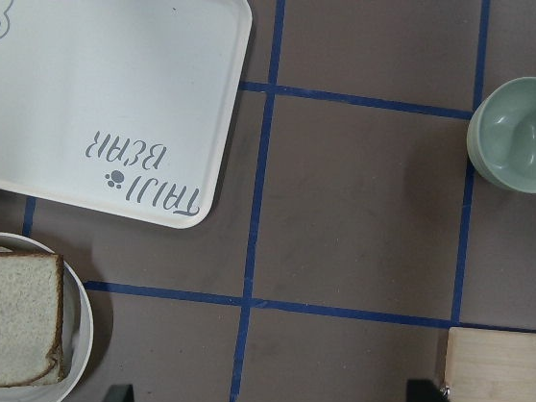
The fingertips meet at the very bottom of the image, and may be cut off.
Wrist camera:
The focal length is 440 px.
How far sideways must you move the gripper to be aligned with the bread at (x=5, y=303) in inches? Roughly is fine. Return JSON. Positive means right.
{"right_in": -10}
